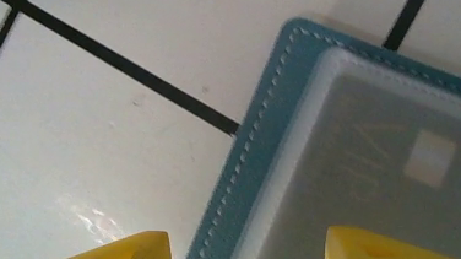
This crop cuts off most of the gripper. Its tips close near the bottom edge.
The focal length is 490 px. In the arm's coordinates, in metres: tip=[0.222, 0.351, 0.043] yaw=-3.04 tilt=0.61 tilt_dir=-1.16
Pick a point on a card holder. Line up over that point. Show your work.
Card holder: pixel (258, 128)
Spot straight below the gripper: (266, 232)
Error right in the image: about -0.001 m
Error up in the image: about 0.025 m
Image right, in the arm's axes = (cos(yaw), sin(yaw)) = (cos(-3.04), sin(-3.04)) = (-0.995, -0.101)
Image up, in the arm's axes = (-sin(yaw), cos(yaw)) = (0.101, -0.995)
Move = error right * image right + error up * image up = -0.001 * (-0.995, -0.101) + 0.025 * (0.101, -0.995) = (0.004, -0.025) m
Goal = tip + move = (0.222, 0.351) + (0.004, -0.025) = (0.226, 0.326) m
Length of the move = sqrt(0.004^2 + (-0.025)^2) = 0.025 m
Lined up to begin with (within 0.02 m)? 0.025 >= 0.02, so no
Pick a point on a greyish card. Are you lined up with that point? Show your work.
Greyish card: pixel (443, 184)
Spot straight below the gripper: (266, 232)
Error right in the image: about 0.040 m
Error up in the image: about 0.012 m
Image right, in the arm's axes = (cos(yaw), sin(yaw)) = (cos(-3.04), sin(-3.04)) = (-0.995, -0.101)
Image up, in the arm's axes = (-sin(yaw), cos(yaw)) = (0.101, -0.995)
Move = error right * image right + error up * image up = 0.040 * (-0.995, -0.101) + 0.012 * (0.101, -0.995) = (-0.039, -0.016) m
Goal = tip + move = (0.222, 0.351) + (-0.039, -0.016) = (0.183, 0.335) m
Length of the move = sqrt((-0.039)^2 + (-0.016)^2) = 0.042 m
Lined up (within 0.02 m)? 0.042 >= 0.02, so no
